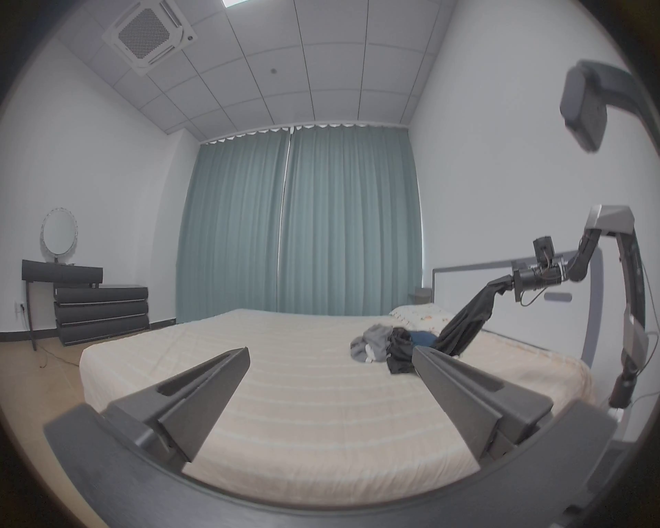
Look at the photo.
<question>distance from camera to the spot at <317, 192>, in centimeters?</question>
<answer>209.6</answer>
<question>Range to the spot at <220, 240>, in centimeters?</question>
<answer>211.9</answer>
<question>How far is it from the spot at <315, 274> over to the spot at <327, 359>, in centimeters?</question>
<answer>134.4</answer>
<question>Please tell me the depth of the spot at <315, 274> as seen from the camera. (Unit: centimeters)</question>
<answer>202.4</answer>
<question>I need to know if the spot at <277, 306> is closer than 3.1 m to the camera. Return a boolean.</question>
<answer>True</answer>
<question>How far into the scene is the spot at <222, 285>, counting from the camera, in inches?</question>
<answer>81.5</answer>
